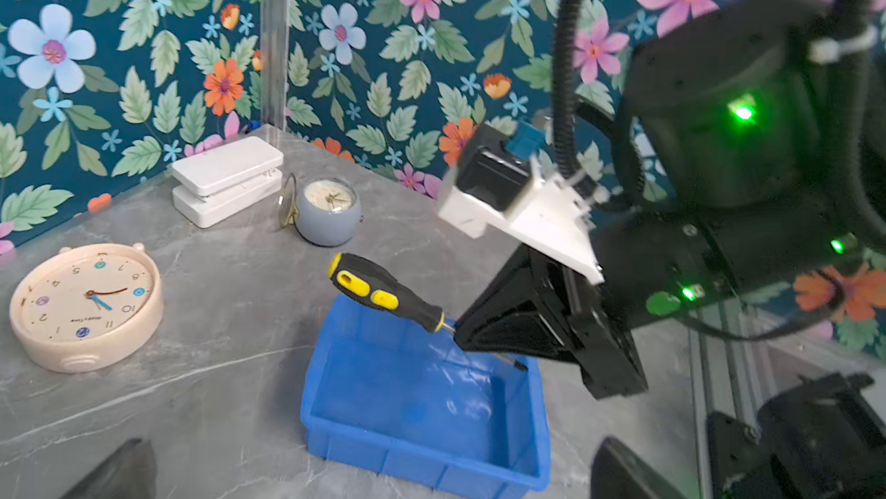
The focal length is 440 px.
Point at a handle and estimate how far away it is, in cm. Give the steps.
Pixel: (358, 276)
Edges: (332, 262), (442, 328)
Span in the image = sqrt((442 - 332)^2 + (328 - 262)^2) = 128 px
True span ≈ 8.7 cm
Depth = focal length * true span / span in the image = 440 * 8.7 / 128 = 29.9 cm
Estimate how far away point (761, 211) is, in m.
0.193
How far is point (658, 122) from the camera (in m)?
0.181
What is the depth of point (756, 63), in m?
0.163
